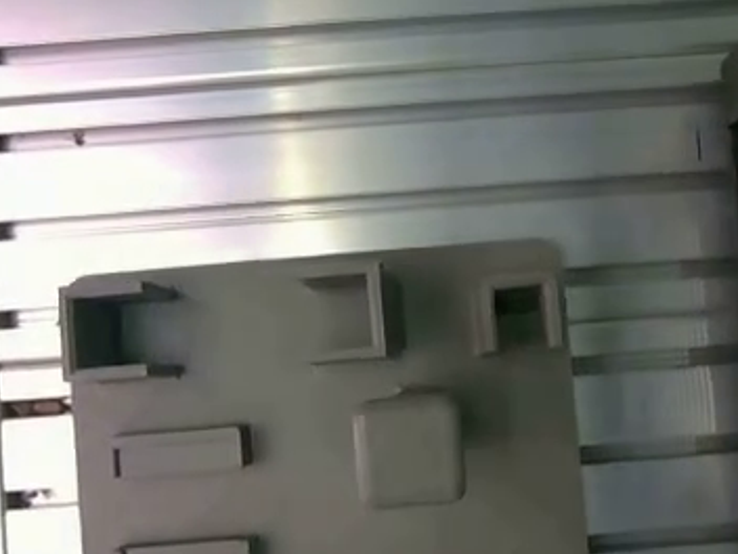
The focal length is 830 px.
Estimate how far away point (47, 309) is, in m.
0.37
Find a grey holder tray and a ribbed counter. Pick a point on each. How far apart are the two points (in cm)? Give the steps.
Grey holder tray: pixel (254, 361), depth ≈ 36.0 cm
Ribbed counter: pixel (317, 64), depth ≈ 37.5 cm
Difference in the image plane ≈ 13.6 cm
Depth difference = 37.5 − 36.0 = 1.5 cm
Distance = √(difference in the image plane² + depth difference²) = √(13.6² + 1.5²) = 13.7 cm
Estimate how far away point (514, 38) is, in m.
0.38
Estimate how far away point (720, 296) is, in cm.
37.4
